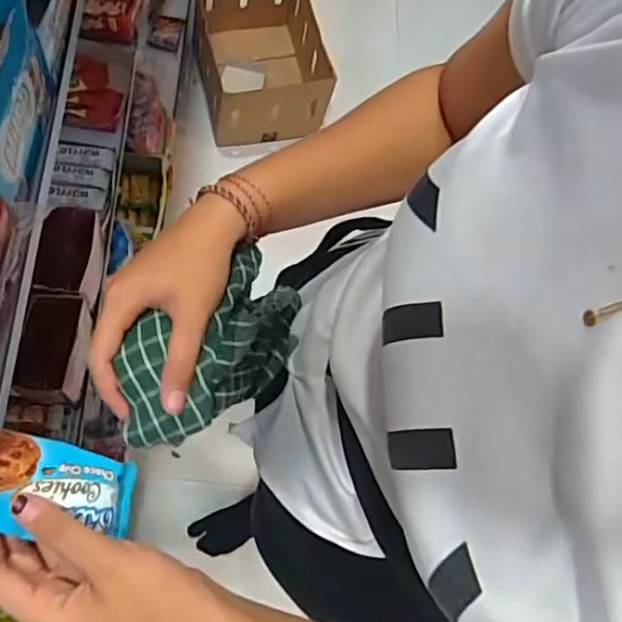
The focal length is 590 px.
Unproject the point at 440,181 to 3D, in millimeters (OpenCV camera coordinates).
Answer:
(54, -59, 284)

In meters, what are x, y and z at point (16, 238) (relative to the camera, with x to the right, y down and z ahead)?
(-0.235, -0.057, 0.426)

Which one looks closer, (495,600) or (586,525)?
(586,525)

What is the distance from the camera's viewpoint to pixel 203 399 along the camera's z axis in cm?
34.8

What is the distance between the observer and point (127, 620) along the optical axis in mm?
261

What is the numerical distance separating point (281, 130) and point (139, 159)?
0.42m

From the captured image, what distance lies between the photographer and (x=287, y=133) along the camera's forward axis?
1545mm

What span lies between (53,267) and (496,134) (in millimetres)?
603

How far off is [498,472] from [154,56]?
4.612ft

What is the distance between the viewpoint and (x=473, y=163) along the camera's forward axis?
10.97 inches

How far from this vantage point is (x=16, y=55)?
39.1 cm

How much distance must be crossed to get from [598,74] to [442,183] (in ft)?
0.23

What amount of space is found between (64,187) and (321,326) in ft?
1.99

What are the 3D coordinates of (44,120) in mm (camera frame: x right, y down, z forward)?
(-234, -167, 473)

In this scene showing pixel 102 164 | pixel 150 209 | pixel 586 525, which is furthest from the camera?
pixel 150 209

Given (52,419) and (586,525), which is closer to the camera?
(586,525)

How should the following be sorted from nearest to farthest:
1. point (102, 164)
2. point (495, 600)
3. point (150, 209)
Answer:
point (495, 600) < point (102, 164) < point (150, 209)

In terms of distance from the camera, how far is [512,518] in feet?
0.78

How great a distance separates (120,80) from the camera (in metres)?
0.99

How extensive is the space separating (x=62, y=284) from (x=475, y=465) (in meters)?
0.62

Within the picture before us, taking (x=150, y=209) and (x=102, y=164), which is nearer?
(x=102, y=164)

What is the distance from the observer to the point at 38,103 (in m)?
0.46

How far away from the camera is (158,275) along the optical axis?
345mm
